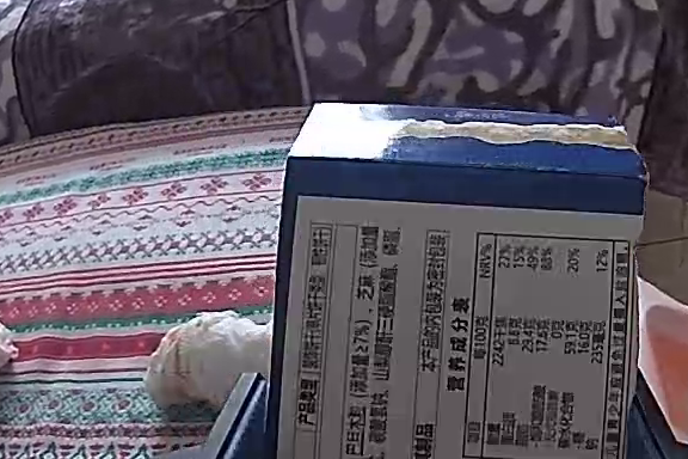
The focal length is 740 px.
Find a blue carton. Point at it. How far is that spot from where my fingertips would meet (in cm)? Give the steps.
Where the fingertips would meet: pixel (439, 400), depth ≈ 13.1 cm
Blue carton: pixel (452, 379), depth ≈ 10.5 cm
Forward = object depth − fingertip depth = 10.5 − 13.1 = -2.6 cm
Right of the fingertips ≈ 0.2 cm
Down from the fingertips ≈ -1.0 cm
Distance = √(forward² + right² + down²) = √((-2.6)² + 0.2² + (-1.0)²) = 2.8 cm
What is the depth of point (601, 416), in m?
0.102
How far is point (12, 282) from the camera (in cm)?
39.6
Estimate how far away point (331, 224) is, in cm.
11.0
